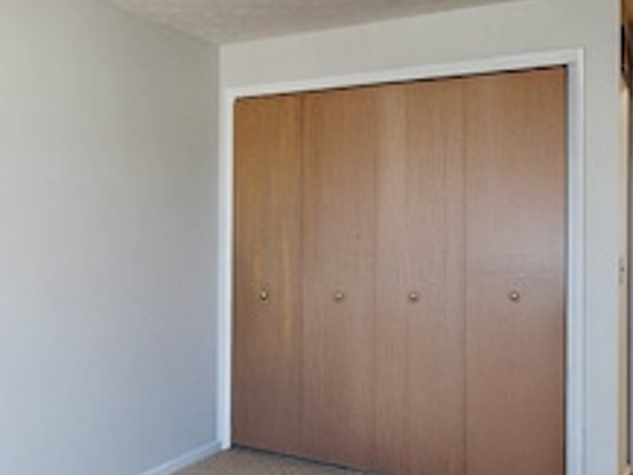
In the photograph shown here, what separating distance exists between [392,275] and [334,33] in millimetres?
1278

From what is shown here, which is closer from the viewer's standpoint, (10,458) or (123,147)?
(10,458)

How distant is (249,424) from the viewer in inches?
162

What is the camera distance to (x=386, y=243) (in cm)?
373

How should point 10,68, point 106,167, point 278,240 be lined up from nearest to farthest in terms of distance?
point 10,68 < point 106,167 < point 278,240

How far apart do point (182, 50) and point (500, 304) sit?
203 cm

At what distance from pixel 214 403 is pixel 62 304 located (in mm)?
1329

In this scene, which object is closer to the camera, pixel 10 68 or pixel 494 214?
pixel 10 68

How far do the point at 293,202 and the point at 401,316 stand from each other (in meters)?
0.83

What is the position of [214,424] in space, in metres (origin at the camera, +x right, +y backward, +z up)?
(-0.58, -4.13, -1.03)

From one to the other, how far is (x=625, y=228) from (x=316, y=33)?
1.81 metres

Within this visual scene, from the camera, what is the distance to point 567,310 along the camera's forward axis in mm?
3317

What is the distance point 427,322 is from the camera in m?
3.64

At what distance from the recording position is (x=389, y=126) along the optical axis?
145 inches

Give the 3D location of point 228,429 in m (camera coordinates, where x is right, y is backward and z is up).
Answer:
(-0.51, -4.16, -1.07)

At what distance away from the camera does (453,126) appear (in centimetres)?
354

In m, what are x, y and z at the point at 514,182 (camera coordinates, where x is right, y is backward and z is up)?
(0.89, -3.42, 0.26)

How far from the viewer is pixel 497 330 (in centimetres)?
349

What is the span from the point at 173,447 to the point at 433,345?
4.66 ft

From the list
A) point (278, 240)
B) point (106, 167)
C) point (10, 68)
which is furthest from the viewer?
point (278, 240)

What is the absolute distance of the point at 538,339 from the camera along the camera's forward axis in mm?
3396

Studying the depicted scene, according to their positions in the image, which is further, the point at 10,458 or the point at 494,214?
the point at 494,214

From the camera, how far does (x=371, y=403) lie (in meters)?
3.79
